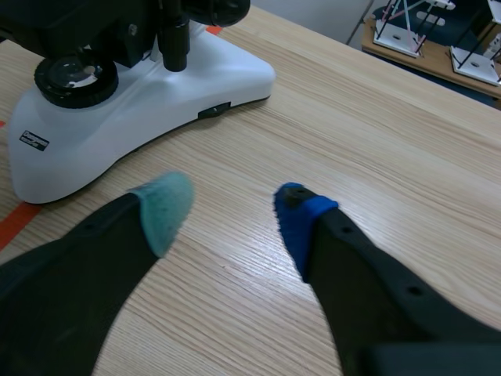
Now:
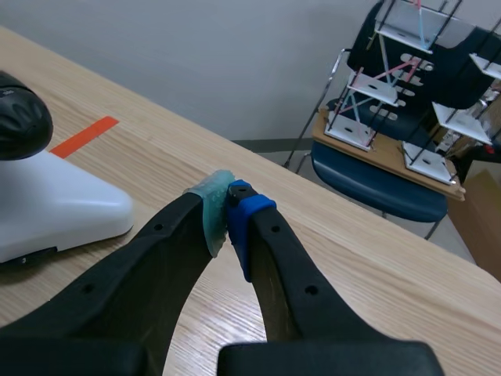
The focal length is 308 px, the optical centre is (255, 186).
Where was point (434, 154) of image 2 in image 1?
[482, 57]
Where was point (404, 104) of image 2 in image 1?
[453, 7]
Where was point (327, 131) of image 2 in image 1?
[376, 39]
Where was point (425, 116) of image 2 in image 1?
[474, 19]
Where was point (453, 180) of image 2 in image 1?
[500, 81]
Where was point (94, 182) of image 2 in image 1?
[247, 56]
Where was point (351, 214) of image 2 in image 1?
[425, 87]
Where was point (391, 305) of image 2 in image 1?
[462, 147]
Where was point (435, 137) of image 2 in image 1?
[483, 42]
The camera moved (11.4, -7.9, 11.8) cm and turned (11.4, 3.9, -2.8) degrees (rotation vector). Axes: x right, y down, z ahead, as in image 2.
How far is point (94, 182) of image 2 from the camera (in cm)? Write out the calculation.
Same point in image 1: (247, 56)
Lens distortion: small
With the camera's turn undone = (247, 56) rotated by (-11.4, -3.9, 2.8) degrees = (232, 122)
Parallax in x = 232 - 94 = 138 px
Pixels from centre = 232 - 255 = -23 px
Depth = (focal length · move right - pixels from centre · move ahead) / parallax = (308 · 11.4 - (-23) · 11.8) / 138 = (3511.2 - (-271.4)) / 138 = 3782.6 / 138 = 27.4 cm
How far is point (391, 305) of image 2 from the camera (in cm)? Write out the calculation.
Same point in image 1: (462, 147)
Lens distortion: small
With the camera's turn undone = (462, 147) rotated by (-11.4, -3.9, 2.8) degrees = (433, 218)
Parallax in y = 218 - 305 = -87 px
Pixels from centre = 218 - 186 = 32 px
Depth = (focal length · move down - pixels from centre · move ahead) / parallax = (308 · (-7.9) - 32 · 11.8) / (-87) = (-2433.2 - 377.6) / (-87) = -2810.8 / (-87) = 32.3 cm
